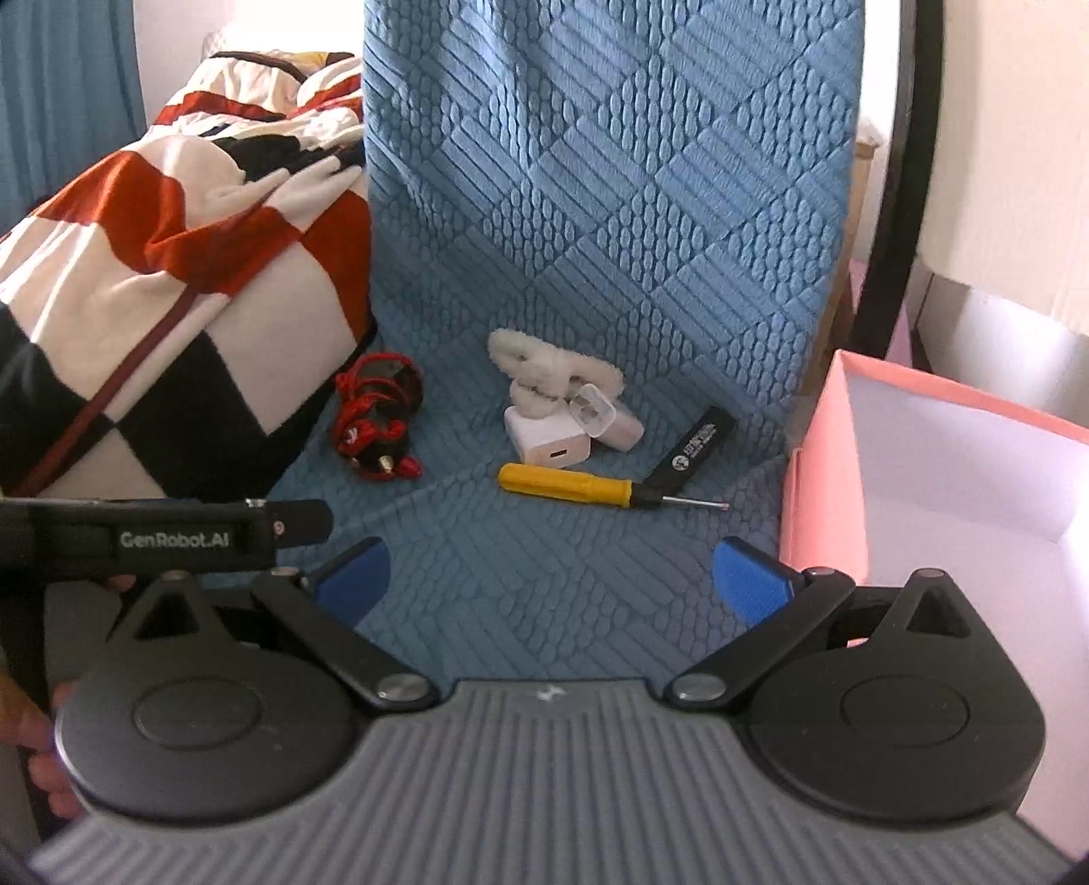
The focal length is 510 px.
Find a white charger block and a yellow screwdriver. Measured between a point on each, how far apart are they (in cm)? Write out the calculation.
White charger block: pixel (553, 440), depth ≈ 35.5 cm
Yellow screwdriver: pixel (516, 477), depth ≈ 34.4 cm
Offset in the image plane ≈ 3.6 cm
Depth offset = 35.5 - 34.4 = 1.1 cm
Distance = √(offset in the image plane² + depth offset²) = √(3.6² + 1.1²) = 3.8 cm
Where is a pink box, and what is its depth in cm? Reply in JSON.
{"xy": [913, 468], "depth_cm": 29.0}
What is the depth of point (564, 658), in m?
0.260
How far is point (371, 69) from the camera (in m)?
0.296
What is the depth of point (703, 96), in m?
0.245
